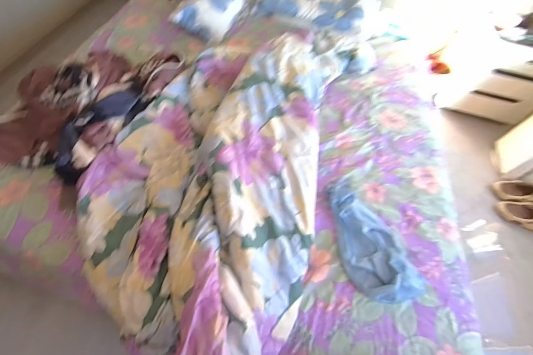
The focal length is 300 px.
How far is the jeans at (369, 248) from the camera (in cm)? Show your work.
Endpoints: (334, 181), (401, 303)
True size: about 44.5 cm
Apparent size = sqrt((401 - 334)^2 + (303 - 181)^2) = 139 px
Depth = focal length * true size / apparent size = 300 * 44.5 / 139 = 96.0 cm
